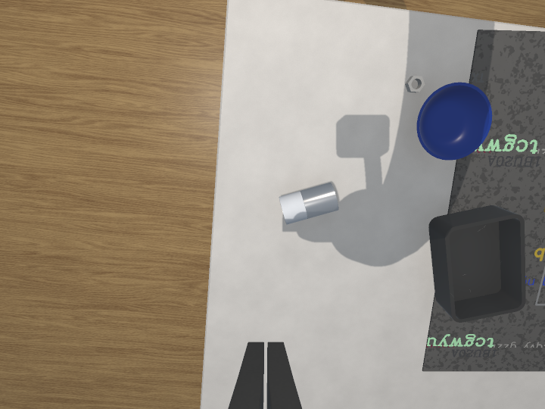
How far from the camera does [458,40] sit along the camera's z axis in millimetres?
346

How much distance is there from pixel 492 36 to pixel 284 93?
22.6cm

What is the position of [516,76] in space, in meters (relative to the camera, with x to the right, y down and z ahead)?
(0.266, -0.139, 0.355)

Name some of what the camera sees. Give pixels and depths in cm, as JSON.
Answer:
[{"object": "nut", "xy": [419, 84], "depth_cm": 35.2}, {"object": "bowl", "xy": [454, 121], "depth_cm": 36.2}, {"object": "battery", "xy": [309, 203], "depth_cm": 35.5}, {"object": "tray", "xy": [478, 262], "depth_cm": 40.8}]

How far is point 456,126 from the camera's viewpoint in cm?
36.3

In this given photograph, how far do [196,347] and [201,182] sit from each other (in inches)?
30.10

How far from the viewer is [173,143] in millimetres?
1246

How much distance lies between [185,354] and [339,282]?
131.3 cm

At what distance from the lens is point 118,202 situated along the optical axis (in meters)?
1.301

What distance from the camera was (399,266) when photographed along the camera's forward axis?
1.353 feet

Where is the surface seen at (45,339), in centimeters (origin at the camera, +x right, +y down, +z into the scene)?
(-101.2, 60.3, 145.4)

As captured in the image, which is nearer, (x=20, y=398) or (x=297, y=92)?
(x=297, y=92)

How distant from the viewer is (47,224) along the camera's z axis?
1.318m

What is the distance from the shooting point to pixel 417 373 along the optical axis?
1.494 feet

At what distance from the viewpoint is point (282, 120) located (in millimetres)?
363

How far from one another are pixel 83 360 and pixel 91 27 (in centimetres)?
139.4

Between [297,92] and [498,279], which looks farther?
[498,279]
